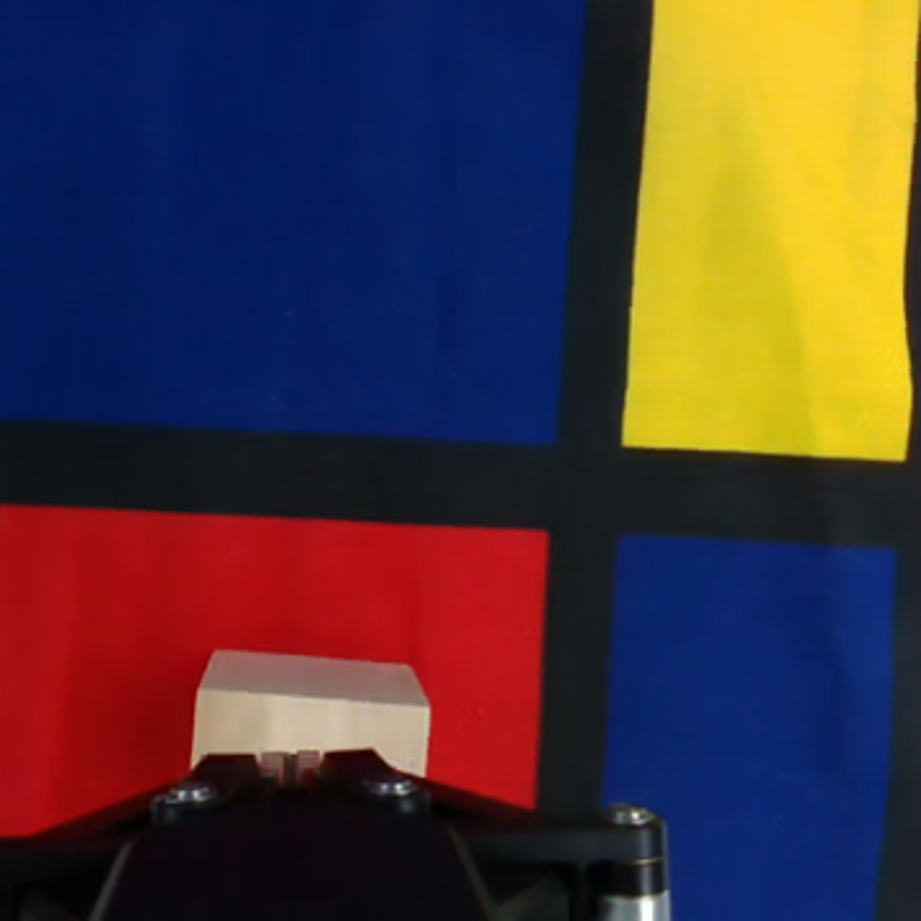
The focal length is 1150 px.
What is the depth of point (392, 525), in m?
0.356
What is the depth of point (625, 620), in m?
0.358
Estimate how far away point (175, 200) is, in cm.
35.4
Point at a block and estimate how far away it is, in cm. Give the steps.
Position in the image: (280, 702)
Edges: (195, 706), (427, 717)
Apparent span = sqrt((427 - 195)^2 + (717 - 706)^2) = 232 px
Physical span ≈ 6.0 cm
Depth = focal length * physical span / apparent span = 1150 * 6.0 / 232 = 29.7 cm
